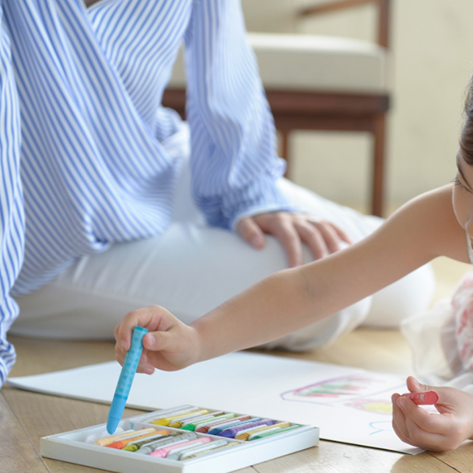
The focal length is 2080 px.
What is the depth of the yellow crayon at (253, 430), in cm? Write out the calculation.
Endpoints: (234, 438), (286, 421)
Actual size ≈ 5.8 cm
Size in the image = √((286 − 234)² + (438 − 421)²) = 55 px
Depth = focal length × actual size ÷ size in the image = 2080 × 5.8 ÷ 55 = 219.3 cm
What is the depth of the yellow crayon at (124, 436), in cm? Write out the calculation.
Endpoints: (95, 444), (153, 427)
Actual size ≈ 6.3 cm
Size in the image = √((153 − 95)² + (444 − 427)²) = 60 px
Depth = focal length × actual size ÷ size in the image = 2080 × 6.3 ÷ 60 = 218.4 cm
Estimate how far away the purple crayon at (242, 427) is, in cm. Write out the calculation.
Endpoints: (220, 436), (273, 420)
Actual size ≈ 5.9 cm
Size in the image = √((273 − 220)² + (436 − 420)²) = 55 px
Depth = focal length × actual size ÷ size in the image = 2080 × 5.9 ÷ 55 = 223.1 cm
